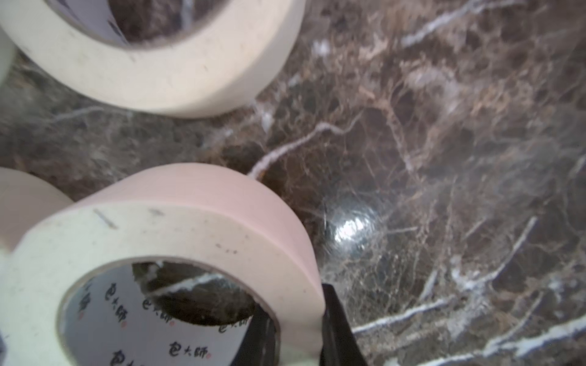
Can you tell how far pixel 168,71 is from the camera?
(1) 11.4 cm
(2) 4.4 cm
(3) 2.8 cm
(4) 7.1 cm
4
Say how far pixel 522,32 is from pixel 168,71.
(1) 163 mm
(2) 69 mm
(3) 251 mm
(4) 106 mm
1
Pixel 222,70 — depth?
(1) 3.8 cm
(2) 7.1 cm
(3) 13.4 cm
2
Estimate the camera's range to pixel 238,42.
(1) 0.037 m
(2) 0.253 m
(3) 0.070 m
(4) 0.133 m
3
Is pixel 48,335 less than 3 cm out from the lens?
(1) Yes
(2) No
2
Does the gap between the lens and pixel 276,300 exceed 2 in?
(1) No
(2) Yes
2
